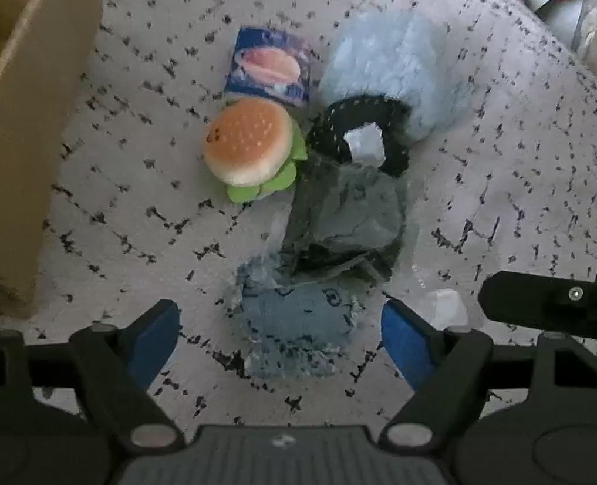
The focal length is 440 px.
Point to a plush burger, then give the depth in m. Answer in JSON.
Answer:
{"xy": [249, 148], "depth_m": 0.204}

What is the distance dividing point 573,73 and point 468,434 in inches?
19.22

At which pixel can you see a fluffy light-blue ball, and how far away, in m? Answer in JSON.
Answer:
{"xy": [394, 64], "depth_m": 0.219}

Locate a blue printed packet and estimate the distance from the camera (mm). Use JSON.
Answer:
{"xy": [270, 66], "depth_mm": 246}

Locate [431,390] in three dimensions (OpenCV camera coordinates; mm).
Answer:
(24, 27, 74)

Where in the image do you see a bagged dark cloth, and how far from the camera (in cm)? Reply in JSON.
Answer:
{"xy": [348, 222], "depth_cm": 20.1}

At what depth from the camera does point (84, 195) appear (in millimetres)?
205

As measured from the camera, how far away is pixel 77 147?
0.700ft

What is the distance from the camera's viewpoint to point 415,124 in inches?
10.02

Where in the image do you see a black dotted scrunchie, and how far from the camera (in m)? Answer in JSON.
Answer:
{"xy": [360, 134], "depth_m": 0.226}

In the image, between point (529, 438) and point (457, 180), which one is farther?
point (457, 180)

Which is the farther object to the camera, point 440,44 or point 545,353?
point 440,44

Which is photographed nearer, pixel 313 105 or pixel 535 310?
pixel 535 310

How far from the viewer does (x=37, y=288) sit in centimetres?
17.8

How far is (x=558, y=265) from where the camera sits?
0.271 m

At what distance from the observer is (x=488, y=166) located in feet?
0.921

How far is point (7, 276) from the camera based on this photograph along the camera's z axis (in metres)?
0.134

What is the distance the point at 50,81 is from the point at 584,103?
19.19 inches

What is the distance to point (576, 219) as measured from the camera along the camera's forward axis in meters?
0.302

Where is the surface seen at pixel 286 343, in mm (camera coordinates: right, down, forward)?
(-5, 44, 186)

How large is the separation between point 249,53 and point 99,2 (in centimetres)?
9.9
